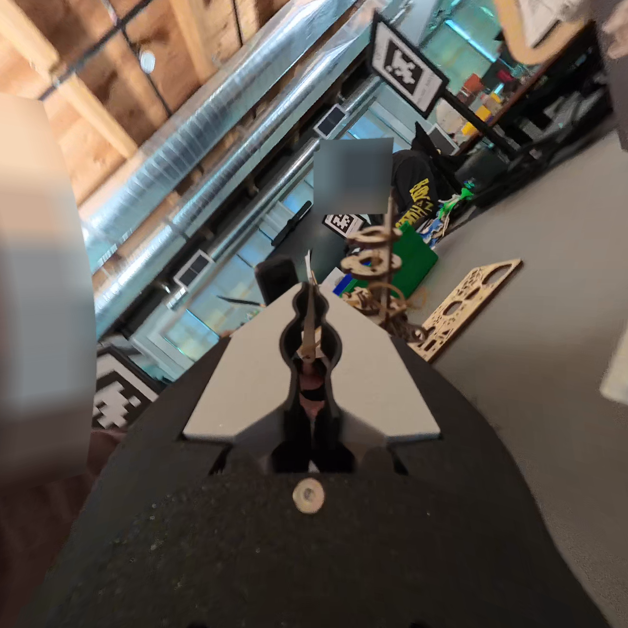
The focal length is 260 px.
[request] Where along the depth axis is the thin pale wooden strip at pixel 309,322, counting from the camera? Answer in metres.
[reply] 0.144 m.
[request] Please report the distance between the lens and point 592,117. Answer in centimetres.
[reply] 34.4 cm.
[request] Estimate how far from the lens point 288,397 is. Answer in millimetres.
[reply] 73 mm.
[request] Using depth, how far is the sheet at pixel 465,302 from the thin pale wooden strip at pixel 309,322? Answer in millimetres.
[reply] 232 mm.
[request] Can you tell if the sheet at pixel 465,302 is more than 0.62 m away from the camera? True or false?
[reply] False.
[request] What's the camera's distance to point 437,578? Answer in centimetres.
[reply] 4.0 cm.
